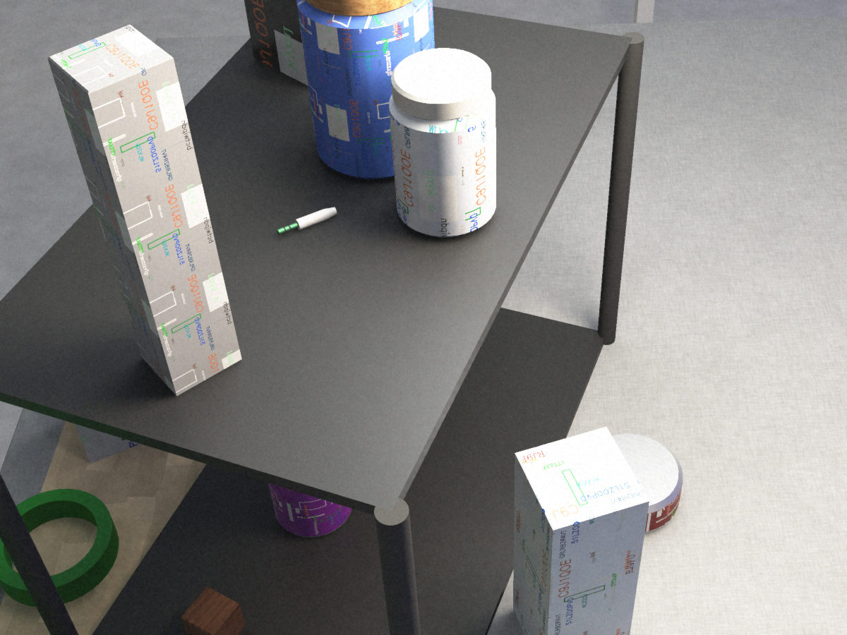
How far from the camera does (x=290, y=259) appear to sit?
2.343 ft

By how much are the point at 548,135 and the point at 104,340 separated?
332mm

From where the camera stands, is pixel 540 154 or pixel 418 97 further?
pixel 540 154

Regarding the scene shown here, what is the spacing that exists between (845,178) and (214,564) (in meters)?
0.805

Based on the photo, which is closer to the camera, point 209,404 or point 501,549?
point 209,404

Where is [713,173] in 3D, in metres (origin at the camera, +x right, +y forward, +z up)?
(0.326, 1.290, 0.162)

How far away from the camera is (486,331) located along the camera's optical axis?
66.8cm

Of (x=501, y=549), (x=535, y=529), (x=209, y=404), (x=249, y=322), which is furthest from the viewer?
(x=501, y=549)

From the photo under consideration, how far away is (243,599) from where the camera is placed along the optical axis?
910 millimetres

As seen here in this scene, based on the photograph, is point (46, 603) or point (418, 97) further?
point (46, 603)

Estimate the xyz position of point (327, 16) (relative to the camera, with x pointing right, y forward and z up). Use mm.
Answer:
(-58, 689, 181)

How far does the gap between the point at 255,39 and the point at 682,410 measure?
498 mm

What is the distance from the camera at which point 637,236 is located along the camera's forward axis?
1219mm

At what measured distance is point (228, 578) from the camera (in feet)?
3.032

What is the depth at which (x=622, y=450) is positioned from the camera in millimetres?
966

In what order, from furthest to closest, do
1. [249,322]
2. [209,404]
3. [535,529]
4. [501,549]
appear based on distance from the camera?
[501,549] > [535,529] > [249,322] > [209,404]

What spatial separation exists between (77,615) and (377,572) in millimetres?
242

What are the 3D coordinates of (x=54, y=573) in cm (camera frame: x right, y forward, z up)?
(-30.4, 94.6, -21.1)

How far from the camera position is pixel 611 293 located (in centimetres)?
105.7

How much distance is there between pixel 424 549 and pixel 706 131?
0.668 meters

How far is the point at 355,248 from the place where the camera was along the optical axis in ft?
2.357

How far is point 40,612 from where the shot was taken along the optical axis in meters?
0.820

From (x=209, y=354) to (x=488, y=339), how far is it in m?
0.506
